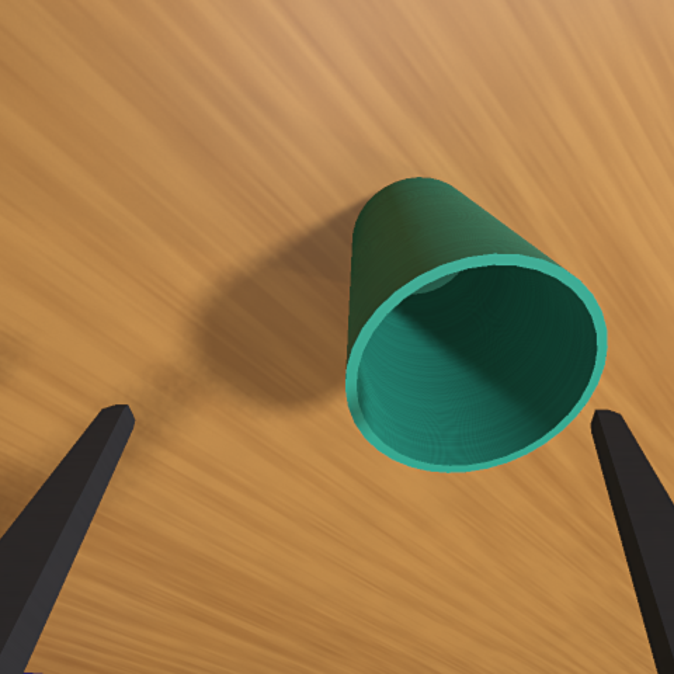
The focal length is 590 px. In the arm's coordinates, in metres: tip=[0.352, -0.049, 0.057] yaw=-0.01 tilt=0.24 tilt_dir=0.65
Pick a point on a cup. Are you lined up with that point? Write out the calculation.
Cup: at (462, 333)
Spot straight below the gripper: (320, 184)
Gap right in the picture ≈ 0.047 m
Gap up in the picture ≈ -0.050 m
Picture right, in the arm's axes = (cos(yaw), sin(yaw)) = (cos(-0.01), sin(-0.01)) = (1.000, -0.010)
Picture up, in the arm's axes = (-sin(yaw), cos(yaw)) = (0.010, 1.000)
Move = gap right × picture right + gap up × picture up = 0.047 × (1.000, -0.010) + (-0.050) × (0.010, 1.000) = (0.046, -0.050) m
Target = tip + move = (0.352, -0.049) + (0.046, -0.050) = (0.398, -0.099) m
Distance to move = √(0.046² + (-0.050)²) = 0.068 m
Lined up (within 0.02 m)? 0.068 ≥ 0.02, so no
